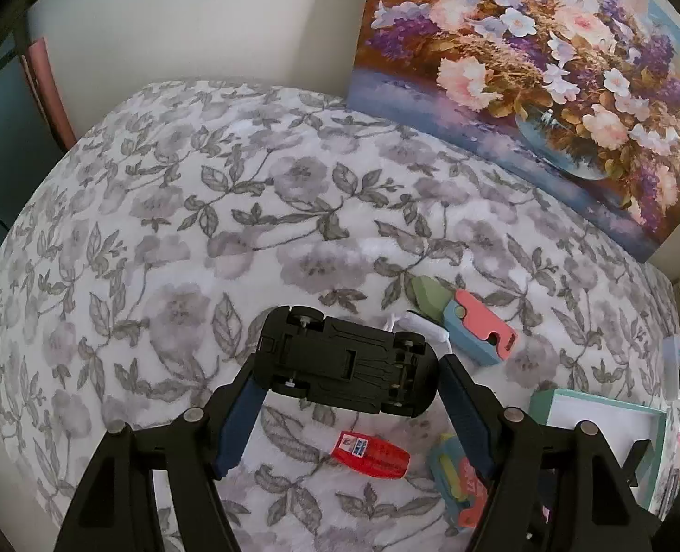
> What's the camera's distance to the spot at (x=363, y=345)?
A) 0.050 m B) 0.106 m
B)
> Is it the case that the spot at (x=121, y=302) is closer to the camera than the spot at (x=372, y=90)?
A) No B) Yes
B)
> Which one is closer to the lens, the spot at (x=426, y=168) or the spot at (x=313, y=483), in this image?
A) the spot at (x=313, y=483) B) the spot at (x=426, y=168)
A)
> How long would a straight line from the spot at (x=372, y=437) to the spot at (x=198, y=329) be?
A) 0.157 m B) 0.340 m
A)
> Say the depth of the spot at (x=198, y=329).
A) 0.208 m B) 0.107 m
A)
> From where this photo was taken, how far away is the spot at (x=372, y=437)?
A) 0.482 m B) 0.171 m C) 0.287 m D) 0.809 m
B)
